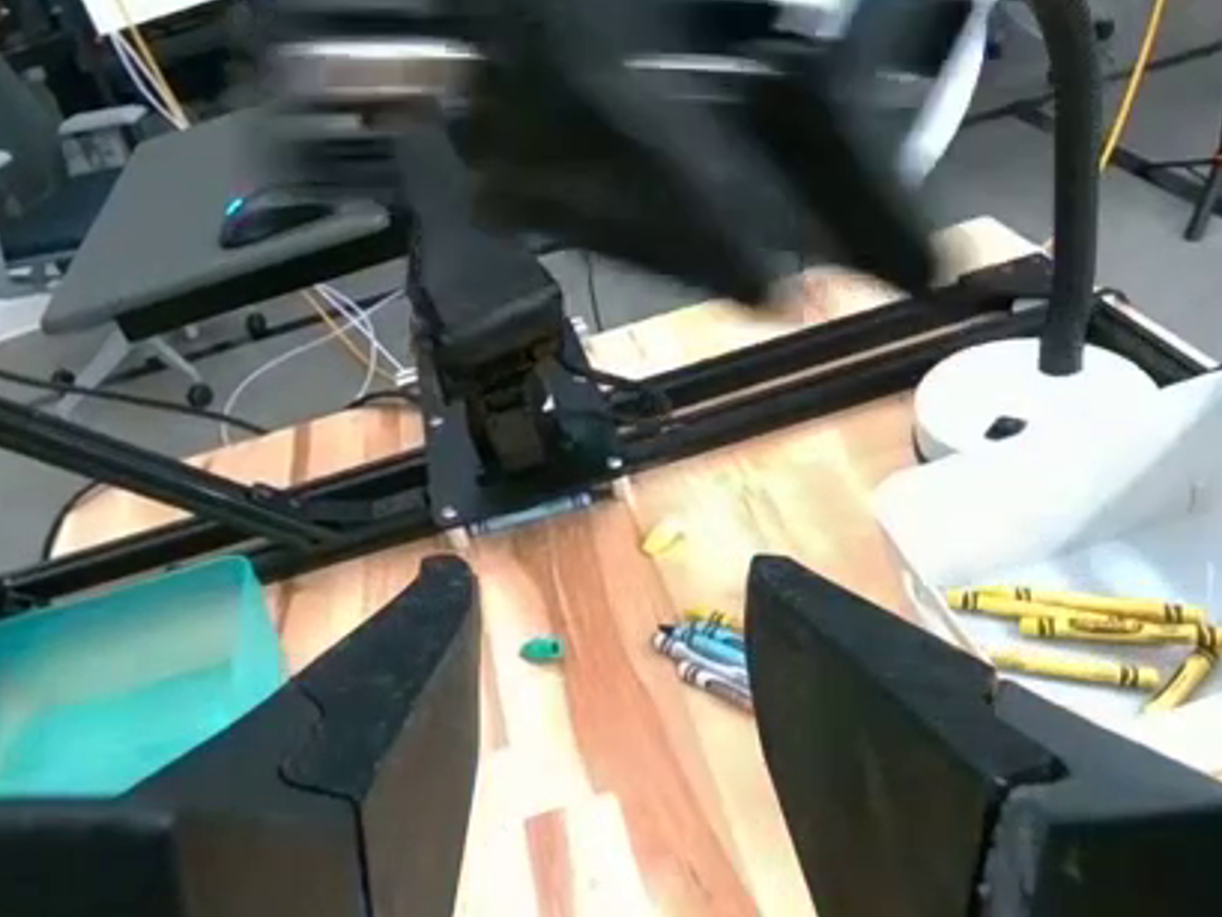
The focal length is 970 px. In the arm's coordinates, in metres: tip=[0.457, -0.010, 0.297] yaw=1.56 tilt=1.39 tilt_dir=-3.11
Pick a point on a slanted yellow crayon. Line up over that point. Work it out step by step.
Slanted yellow crayon: pixel (1151, 610)
Spot straight below the gripper: below the picture
Error right in the picture ≈ 0.202 m
Error up in the picture ≈ 0.240 m
Picture right, in the arm's axes = (cos(yaw), sin(yaw)) = (cos(1.56), sin(1.56)) = (0.011, 1.000)
Picture up, in the arm's axes = (-sin(yaw), cos(yaw)) = (-1.000, 0.011)
Move = error right × picture right + error up × picture up = 0.202 × (0.011, 1.000) + 0.240 × (-1.000, 0.011) = (-0.238, 0.205) m
Target = tip + move = (0.457, -0.010) + (-0.238, 0.205) = (0.219, 0.195) m
Distance to move = √((-0.238)² + 0.205²) = 0.314 m
Already lined up (within 0.02 m)? 0.314 ≥ 0.02, so no
